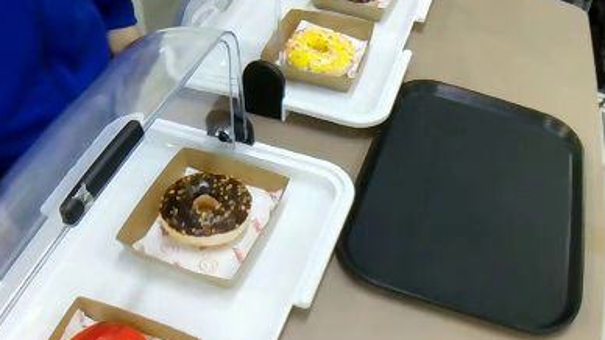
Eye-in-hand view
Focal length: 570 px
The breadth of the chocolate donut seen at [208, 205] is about 9.0 cm.
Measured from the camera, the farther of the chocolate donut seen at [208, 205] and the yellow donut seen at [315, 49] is the yellow donut.
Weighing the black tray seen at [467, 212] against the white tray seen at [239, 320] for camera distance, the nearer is the white tray.
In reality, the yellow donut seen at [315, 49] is 9.3 cm wide.
